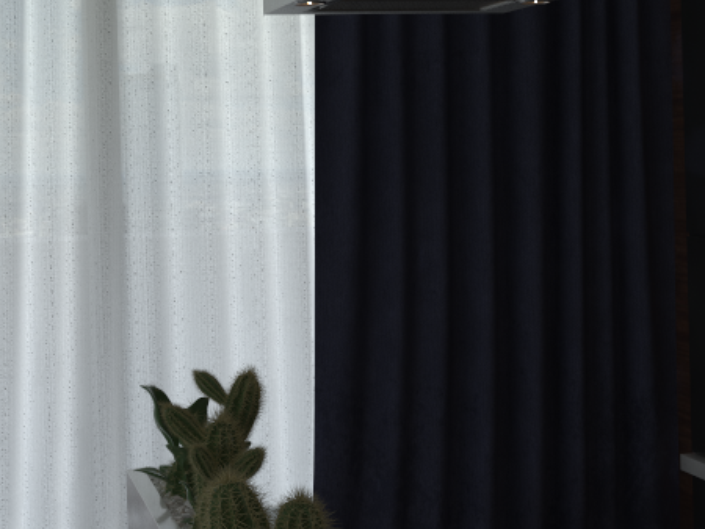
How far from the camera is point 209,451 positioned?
2.12 metres

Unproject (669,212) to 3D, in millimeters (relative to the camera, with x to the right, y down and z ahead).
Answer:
(820, -140, 3695)

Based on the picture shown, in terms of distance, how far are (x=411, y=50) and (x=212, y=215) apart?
0.65 meters

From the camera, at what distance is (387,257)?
11.4 ft

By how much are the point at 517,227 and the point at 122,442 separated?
113cm

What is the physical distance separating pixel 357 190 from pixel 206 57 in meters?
0.49

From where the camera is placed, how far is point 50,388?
329 centimetres

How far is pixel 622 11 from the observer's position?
142 inches

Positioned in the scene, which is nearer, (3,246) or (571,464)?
(3,246)

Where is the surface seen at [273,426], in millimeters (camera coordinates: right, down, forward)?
(-198, 401, 3469)

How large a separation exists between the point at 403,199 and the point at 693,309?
80 cm

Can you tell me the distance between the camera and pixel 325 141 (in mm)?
3396

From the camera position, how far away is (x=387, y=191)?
3.45 metres

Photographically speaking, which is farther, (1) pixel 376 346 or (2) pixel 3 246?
(1) pixel 376 346

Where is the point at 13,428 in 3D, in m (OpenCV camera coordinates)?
(-0.80, 0.39, 3.26)

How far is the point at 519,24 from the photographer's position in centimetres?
350

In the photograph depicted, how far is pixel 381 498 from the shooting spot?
3.51 meters

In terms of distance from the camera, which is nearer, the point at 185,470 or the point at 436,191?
the point at 185,470

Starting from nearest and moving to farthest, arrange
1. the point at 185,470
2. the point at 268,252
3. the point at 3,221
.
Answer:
the point at 185,470 → the point at 3,221 → the point at 268,252

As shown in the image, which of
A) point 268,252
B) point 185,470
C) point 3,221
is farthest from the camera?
point 268,252

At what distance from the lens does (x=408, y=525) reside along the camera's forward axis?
3554mm

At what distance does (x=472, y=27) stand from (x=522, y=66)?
16 cm

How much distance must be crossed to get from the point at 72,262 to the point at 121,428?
16.6 inches
